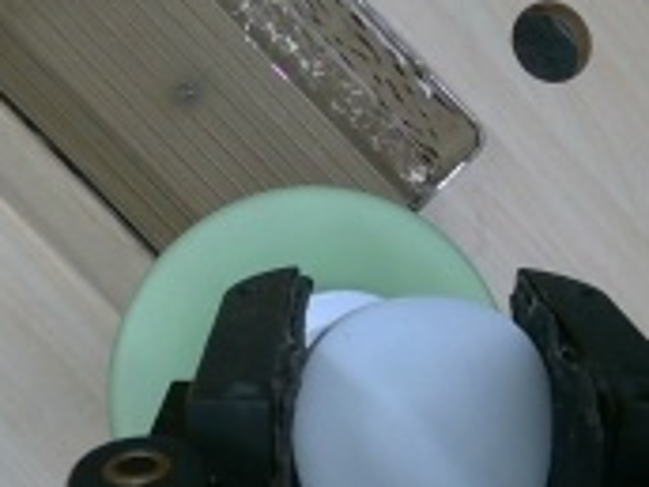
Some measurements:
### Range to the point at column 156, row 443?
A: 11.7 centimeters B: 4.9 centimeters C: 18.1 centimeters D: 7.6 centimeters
D: 7.6 centimeters

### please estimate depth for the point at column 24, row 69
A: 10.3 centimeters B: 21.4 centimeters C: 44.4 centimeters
C: 44.4 centimeters

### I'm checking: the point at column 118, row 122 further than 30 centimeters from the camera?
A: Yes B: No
A: Yes

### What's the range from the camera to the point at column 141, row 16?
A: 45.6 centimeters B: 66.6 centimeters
A: 45.6 centimeters

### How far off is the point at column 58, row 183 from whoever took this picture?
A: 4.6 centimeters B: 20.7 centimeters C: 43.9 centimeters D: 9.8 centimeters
C: 43.9 centimeters

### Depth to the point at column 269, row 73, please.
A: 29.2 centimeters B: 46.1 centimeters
B: 46.1 centimeters

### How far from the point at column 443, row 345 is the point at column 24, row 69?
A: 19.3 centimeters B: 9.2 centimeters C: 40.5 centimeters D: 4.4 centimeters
C: 40.5 centimeters

